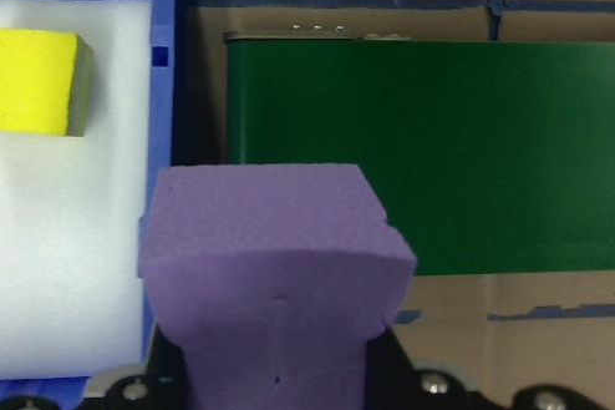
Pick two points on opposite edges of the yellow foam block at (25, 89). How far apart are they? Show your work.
Physical size ≈ 5.9 cm
Endpoints: (22, 132), (30, 28)
Apparent size = √((30 − 22)² + (132 − 28)²) = 104 px
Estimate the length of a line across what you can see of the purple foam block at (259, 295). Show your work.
Physical size ≈ 5.7 cm
Endpoints: (148, 295), (403, 295)
Apparent size = 403 − 148 = 255 px
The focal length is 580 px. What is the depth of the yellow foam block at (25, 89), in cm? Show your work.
Depth = focal length × physical size ÷ apparent size = 580 × 5.9 ÷ 104 = 32.9 cm
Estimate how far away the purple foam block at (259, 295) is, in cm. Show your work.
Depth = focal length × physical size ÷ apparent size = 580 × 5.7 ÷ 255 = 13.0 cm
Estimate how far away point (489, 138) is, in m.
0.365
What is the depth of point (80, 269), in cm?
38.0
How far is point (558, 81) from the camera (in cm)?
37.1
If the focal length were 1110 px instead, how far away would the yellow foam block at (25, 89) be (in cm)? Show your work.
Depth = focal length × physical size ÷ apparent size = 1110 × 5.9 ÷ 104 = 63.0 cm
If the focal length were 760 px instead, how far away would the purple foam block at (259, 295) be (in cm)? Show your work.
Depth = focal length × physical size ÷ apparent size = 760 × 5.7 ÷ 255 = 17.0 cm
